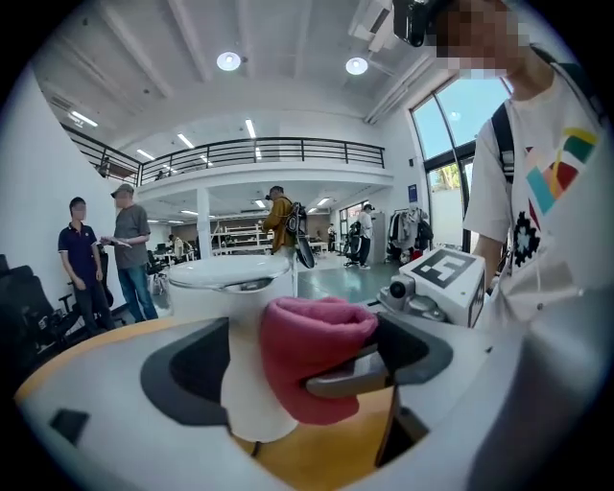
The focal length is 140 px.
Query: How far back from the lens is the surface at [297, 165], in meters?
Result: Approx. 3.36 meters.
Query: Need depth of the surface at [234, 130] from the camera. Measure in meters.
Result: Approx. 4.56 meters.
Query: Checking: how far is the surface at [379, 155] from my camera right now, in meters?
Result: Approx. 4.05 meters.
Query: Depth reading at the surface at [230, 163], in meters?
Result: Approx. 3.69 meters.
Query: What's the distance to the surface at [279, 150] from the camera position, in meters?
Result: Approx. 3.59 meters.
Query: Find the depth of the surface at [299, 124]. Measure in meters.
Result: Approx. 3.67 meters.
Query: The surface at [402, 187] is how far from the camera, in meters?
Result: Approx. 3.65 meters.
